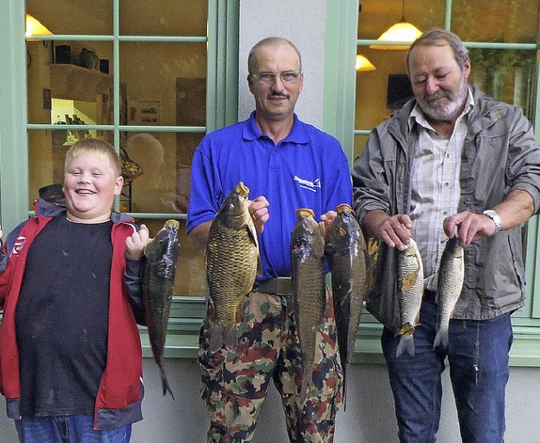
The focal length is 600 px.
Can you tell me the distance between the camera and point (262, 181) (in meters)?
2.86

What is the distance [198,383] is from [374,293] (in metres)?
1.34

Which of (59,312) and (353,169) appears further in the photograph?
(353,169)

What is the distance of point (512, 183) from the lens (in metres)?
2.85

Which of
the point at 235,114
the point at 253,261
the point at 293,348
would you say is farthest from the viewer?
the point at 235,114

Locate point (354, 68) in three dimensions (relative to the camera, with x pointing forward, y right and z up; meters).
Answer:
(3.59, 0.50, 0.91)

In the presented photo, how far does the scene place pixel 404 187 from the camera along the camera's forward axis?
9.77ft

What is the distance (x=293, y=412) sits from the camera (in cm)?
294

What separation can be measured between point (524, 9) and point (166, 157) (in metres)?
2.34

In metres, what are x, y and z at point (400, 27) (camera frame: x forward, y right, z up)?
(3.73, 0.80, 1.20)

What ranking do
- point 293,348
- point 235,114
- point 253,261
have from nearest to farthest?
point 253,261 → point 293,348 → point 235,114

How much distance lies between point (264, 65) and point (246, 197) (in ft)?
3.09

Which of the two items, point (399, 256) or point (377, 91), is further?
point (377, 91)

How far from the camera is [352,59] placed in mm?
3574

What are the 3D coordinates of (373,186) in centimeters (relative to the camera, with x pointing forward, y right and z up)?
(297, 51, 17)

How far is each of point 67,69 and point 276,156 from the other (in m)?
1.76

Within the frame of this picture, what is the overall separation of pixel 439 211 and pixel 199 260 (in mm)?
1576

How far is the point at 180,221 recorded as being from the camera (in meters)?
3.85

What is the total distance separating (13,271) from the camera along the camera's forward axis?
8.51 ft

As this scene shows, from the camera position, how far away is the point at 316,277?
90.3 inches

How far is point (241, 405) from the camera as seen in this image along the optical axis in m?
2.89

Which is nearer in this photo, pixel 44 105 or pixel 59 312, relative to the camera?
pixel 59 312

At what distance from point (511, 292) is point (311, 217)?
1.25 metres
